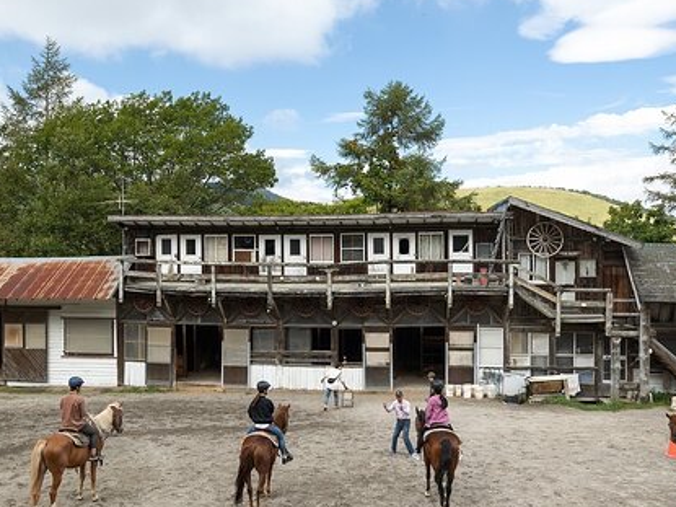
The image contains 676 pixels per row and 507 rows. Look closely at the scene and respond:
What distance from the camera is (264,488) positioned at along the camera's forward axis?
42.5 feet

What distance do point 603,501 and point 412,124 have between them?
38.8 metres

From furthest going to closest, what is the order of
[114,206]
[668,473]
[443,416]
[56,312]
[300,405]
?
[114,206] → [56,312] → [300,405] → [668,473] → [443,416]

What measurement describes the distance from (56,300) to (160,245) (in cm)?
528

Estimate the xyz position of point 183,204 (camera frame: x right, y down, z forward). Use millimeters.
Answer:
(-10527, -3311, 43761)

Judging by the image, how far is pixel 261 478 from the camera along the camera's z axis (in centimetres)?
1201

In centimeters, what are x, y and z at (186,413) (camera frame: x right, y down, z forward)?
(-522, 550, 2204)

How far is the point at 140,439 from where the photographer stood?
18243 millimetres

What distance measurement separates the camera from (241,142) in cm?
4817

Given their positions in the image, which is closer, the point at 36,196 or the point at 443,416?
the point at 443,416

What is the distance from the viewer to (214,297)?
26358mm

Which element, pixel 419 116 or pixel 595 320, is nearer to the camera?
pixel 595 320

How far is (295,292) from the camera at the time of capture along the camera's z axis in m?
26.3

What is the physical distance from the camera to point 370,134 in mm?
49950

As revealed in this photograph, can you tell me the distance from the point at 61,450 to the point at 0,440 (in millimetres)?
7878

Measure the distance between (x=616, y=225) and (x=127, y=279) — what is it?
30.0m

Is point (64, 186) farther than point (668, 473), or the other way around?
point (64, 186)

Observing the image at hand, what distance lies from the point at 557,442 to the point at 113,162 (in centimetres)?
3562

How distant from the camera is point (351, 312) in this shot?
2710cm

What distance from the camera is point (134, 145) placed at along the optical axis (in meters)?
45.7

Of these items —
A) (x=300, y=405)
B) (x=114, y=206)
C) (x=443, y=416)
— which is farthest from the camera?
(x=114, y=206)

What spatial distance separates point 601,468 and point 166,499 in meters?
10.1

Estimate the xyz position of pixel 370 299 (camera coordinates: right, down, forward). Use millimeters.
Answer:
(1347, 1900, 26775)
